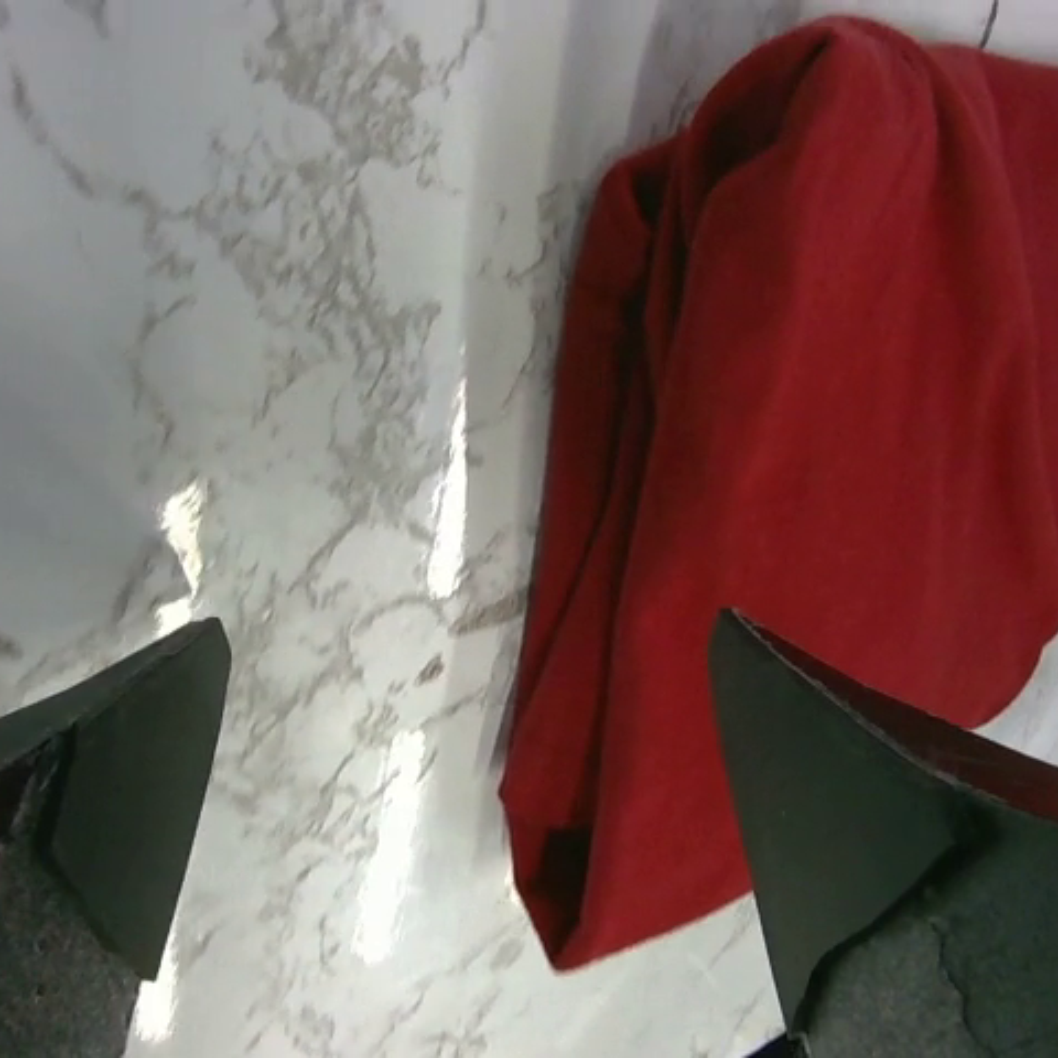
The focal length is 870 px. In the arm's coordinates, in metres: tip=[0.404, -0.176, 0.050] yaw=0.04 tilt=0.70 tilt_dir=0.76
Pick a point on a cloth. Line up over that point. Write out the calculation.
Cloth: at (904, 307)
Where the gripper would land: (367, 559)
Gap right in the image ≈ 0.126 m
Gap up in the image ≈ 0.043 m
Image right, in the arm's axes = (cos(yaw), sin(yaw)) = (cos(0.04), sin(0.04)) = (0.999, 0.040)
Image up, in the arm's axes = (-sin(yaw), cos(yaw)) = (-0.040, 0.999)
Move = gap right × image right + gap up × image up = 0.126 × (0.999, 0.040) + 0.043 × (-0.040, 0.999) = (0.124, 0.048) m
Target = tip + move = (0.404, -0.176) + (0.124, 0.048) = (0.528, -0.128) m
Length of the move = √(0.124² + 0.048²) = 0.133 m
Lined up to begin with (within 0.02 m)? 0.133 ≥ 0.02, so no
